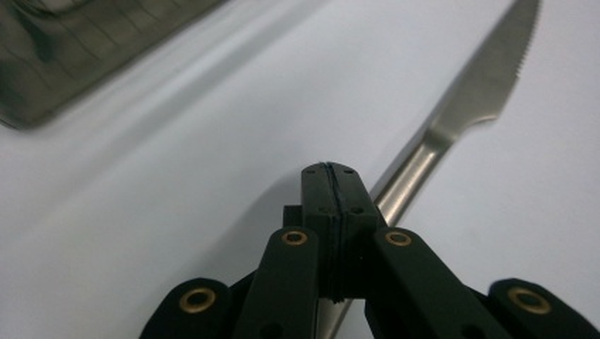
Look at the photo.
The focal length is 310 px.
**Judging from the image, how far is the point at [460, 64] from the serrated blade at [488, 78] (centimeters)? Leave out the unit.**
1.4

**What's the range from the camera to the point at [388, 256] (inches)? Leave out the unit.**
2.5

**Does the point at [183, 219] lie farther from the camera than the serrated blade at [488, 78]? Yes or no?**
no

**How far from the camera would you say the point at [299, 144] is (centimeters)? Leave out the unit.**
12.4

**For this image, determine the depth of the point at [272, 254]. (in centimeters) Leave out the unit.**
6.3

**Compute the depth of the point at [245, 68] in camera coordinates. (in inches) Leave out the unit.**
5.3

